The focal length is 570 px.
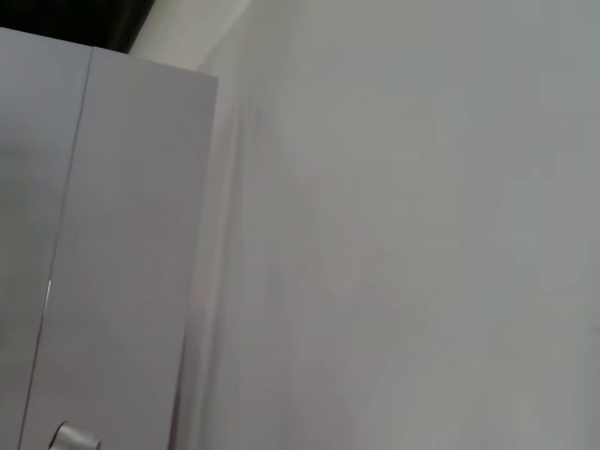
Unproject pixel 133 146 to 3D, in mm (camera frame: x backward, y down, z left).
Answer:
(-1626, -227, 492)

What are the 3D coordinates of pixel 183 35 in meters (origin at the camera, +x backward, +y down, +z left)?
(-2.570, -0.860, 0.553)

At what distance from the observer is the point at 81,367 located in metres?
1.491

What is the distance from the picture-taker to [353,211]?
1028 millimetres

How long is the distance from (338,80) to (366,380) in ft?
1.925

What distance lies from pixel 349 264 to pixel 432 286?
0.230m

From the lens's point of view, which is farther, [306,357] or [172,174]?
[172,174]

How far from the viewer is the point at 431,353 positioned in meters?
0.807

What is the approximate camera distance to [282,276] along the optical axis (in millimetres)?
1263

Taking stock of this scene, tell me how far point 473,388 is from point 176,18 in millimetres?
2513

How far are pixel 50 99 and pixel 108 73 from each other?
176mm

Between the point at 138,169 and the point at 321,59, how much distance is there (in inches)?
26.43

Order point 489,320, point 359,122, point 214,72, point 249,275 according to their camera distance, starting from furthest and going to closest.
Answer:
point 214,72 → point 249,275 → point 359,122 → point 489,320

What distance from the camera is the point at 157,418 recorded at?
1552mm

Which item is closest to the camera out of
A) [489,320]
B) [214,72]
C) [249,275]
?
[489,320]

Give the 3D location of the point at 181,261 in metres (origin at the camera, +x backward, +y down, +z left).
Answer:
(-1.636, 0.100, 0.360)

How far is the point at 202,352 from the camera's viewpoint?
1.683 m

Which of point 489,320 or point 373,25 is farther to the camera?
point 373,25

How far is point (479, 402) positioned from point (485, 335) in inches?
3.35

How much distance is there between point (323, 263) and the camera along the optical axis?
1.105 metres

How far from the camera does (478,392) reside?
72.5cm

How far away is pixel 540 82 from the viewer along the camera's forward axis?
2.276 feet

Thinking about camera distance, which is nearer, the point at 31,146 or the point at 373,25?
the point at 373,25
